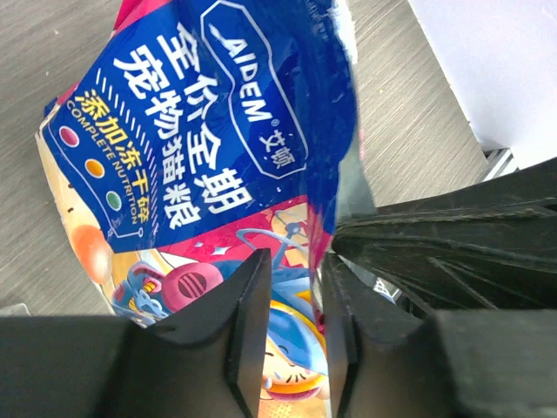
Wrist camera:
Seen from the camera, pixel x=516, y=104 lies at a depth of 21.6 inches.
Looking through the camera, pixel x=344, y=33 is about 4.1 inches away.
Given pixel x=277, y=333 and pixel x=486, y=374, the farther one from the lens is pixel x=277, y=333.
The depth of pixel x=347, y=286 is 3.9 inches.
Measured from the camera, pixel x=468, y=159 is 22.7 inches away.
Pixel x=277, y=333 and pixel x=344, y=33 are 5.2 inches apart.
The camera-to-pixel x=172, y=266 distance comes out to 7.5 inches.
